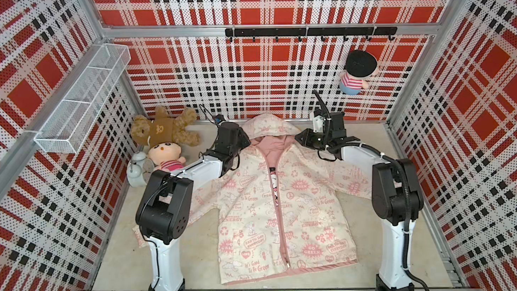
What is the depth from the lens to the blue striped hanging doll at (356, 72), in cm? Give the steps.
Edge pixels: (347, 94), (365, 51)
Real size ≈ 16.8 cm
Size in the image = √((365 - 347)² + (94 - 51)²) = 47 px
Focal length ≈ 260 px
Distance from the camera = focal length × real size / size in the image = 260 × 16.8 / 47 = 92.9 cm
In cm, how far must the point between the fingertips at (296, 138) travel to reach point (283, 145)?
11.3
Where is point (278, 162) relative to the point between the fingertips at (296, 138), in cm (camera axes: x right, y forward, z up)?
-6.9, 4.1, -9.9
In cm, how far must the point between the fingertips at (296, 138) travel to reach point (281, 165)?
13.1
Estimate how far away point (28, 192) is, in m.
0.640
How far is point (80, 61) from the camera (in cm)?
81.7
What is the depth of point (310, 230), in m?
0.898
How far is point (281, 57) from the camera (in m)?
1.029
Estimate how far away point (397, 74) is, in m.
1.086
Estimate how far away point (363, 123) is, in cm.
125.2
